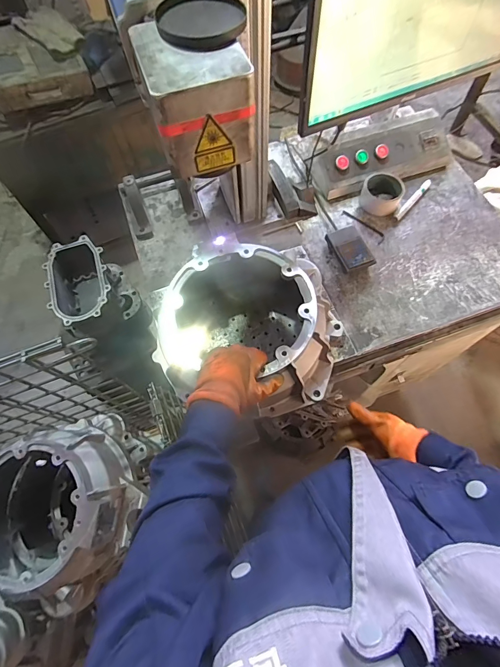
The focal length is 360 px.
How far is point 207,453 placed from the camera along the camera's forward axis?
410 mm

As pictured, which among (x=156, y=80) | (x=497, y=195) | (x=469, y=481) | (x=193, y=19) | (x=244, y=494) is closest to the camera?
(x=469, y=481)

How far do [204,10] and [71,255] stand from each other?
934 mm

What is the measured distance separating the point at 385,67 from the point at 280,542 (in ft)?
2.47

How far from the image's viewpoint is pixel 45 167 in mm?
1396

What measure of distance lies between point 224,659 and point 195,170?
1.371 feet

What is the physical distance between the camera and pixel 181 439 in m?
0.41

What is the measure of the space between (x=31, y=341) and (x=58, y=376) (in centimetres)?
130.8

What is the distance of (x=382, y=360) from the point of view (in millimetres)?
727

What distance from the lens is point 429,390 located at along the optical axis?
1546mm

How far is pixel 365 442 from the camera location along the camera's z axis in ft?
2.18

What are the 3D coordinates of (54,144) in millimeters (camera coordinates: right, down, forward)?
(-730, -705, 1345)

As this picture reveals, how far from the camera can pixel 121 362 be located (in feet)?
3.73

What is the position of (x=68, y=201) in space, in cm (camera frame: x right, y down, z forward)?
(-79.0, -57.3, 157.0)

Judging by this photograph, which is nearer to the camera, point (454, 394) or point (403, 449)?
point (403, 449)

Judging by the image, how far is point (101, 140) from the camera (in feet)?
4.65

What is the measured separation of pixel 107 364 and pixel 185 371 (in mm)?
639

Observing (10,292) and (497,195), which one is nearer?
(497,195)

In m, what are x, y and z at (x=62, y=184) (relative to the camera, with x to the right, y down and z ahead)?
(-0.775, -0.617, 1.492)

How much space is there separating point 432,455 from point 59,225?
173.1 centimetres

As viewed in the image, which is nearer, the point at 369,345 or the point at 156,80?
the point at 156,80

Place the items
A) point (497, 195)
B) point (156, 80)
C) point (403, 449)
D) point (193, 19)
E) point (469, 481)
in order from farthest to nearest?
point (497, 195), point (403, 449), point (193, 19), point (156, 80), point (469, 481)

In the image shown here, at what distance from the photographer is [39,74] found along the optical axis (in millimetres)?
1191
